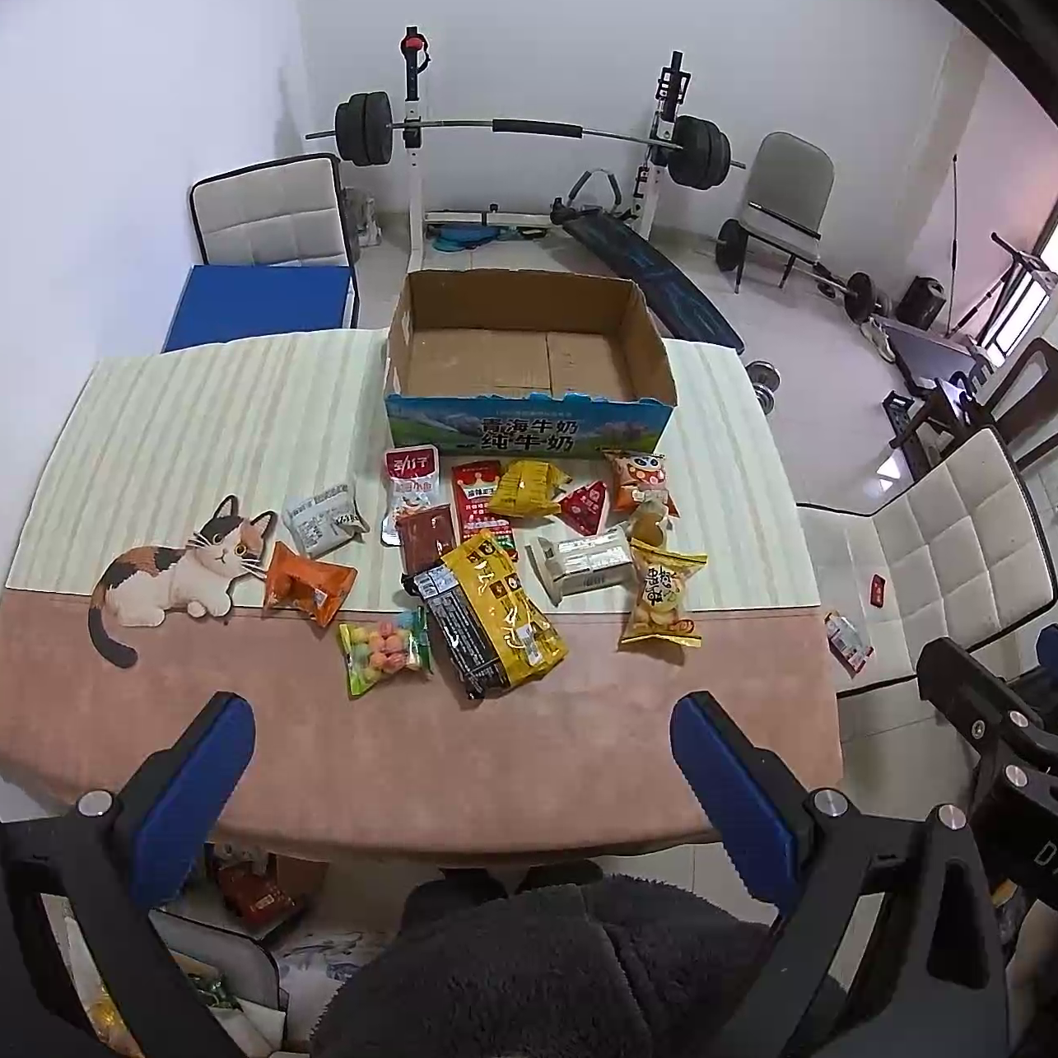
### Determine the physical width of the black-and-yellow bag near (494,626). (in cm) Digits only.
9.6

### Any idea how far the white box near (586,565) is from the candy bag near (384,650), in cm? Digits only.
23.2

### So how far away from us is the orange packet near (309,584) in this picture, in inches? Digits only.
20.5

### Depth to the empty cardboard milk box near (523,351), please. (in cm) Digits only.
69.5

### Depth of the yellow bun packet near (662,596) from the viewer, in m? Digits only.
0.500

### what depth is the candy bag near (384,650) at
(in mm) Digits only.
509

